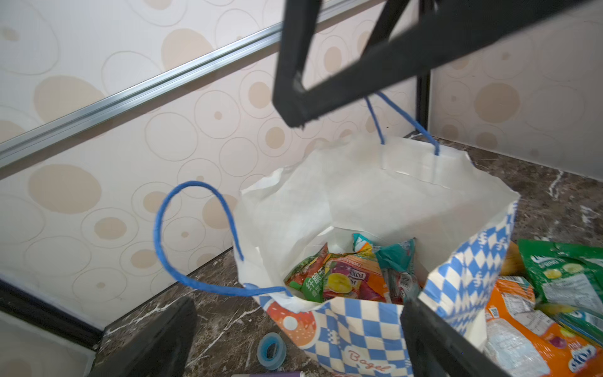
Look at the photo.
- pixel (433, 195) distance from viewpoint: 28.3 cm.
- pixel (83, 105) camera range: 38.8 cm.
- pixel (283, 187)/pixel (211, 179) farther from lens: Pixel (211, 179).
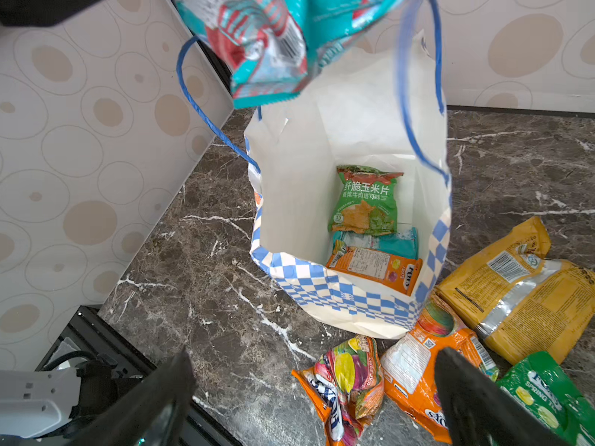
- pixel (502, 376) distance from viewpoint: 29.2 cm.
- pixel (253, 125) camera range: 31.6 cm.
- pixel (110, 293)/pixel (175, 326) farther from lens: Pixel (110, 293).
